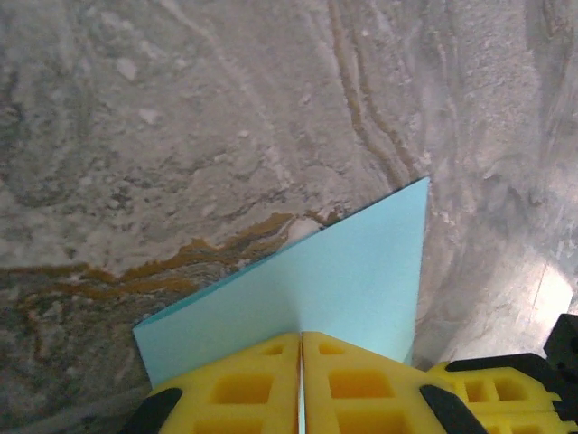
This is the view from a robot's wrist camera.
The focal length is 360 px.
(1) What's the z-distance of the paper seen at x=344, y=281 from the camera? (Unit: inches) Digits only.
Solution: 4.0
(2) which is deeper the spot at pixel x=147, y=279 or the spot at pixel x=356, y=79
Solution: spot at pixel x=356, y=79
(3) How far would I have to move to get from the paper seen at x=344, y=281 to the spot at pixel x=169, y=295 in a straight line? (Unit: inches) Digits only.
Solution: 2.1
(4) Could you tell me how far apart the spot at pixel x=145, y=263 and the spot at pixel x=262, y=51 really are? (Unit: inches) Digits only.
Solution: 1.7
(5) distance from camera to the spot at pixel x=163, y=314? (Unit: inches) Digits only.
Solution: 2.5
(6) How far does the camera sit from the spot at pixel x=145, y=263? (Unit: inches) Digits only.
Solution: 2.3
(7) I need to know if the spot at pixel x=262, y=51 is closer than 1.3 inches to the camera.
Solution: no
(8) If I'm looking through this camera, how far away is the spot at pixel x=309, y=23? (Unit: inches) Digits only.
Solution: 2.7
